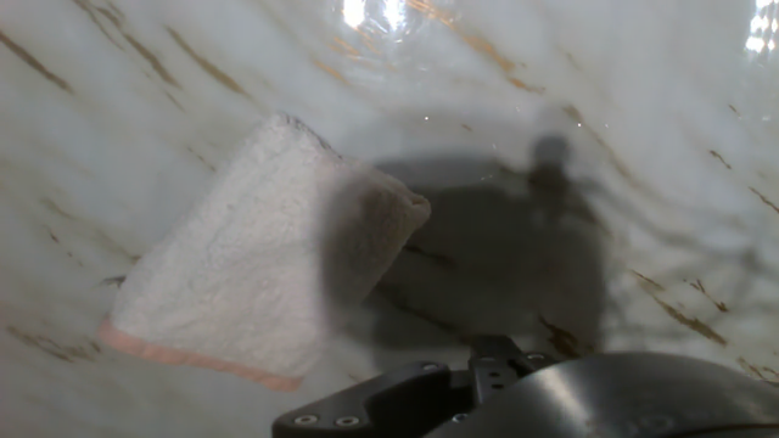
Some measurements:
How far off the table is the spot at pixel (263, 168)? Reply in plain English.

Its height is 80 millimeters.

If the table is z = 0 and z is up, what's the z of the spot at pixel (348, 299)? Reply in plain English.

It's 37 millimeters up.

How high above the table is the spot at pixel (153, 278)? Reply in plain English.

Its height is 74 millimeters.

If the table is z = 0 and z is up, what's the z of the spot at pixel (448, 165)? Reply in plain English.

It's 0 millimeters up.

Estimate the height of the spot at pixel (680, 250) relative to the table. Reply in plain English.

It's 0 millimeters up.

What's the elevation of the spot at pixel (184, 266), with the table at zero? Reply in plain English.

Its height is 77 millimeters.

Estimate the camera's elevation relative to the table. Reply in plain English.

The camera is at 407 millimeters.

